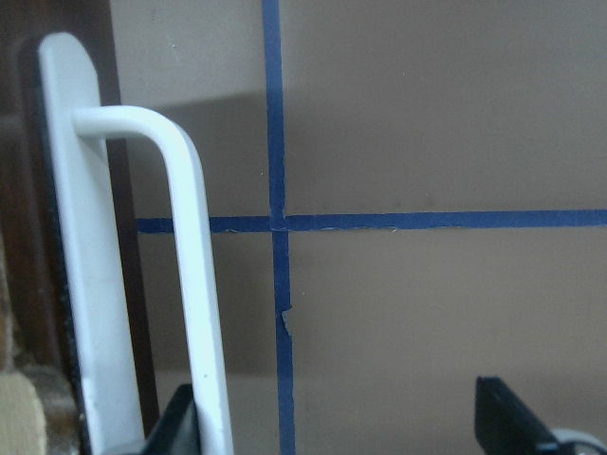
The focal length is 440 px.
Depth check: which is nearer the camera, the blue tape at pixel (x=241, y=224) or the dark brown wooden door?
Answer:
The dark brown wooden door
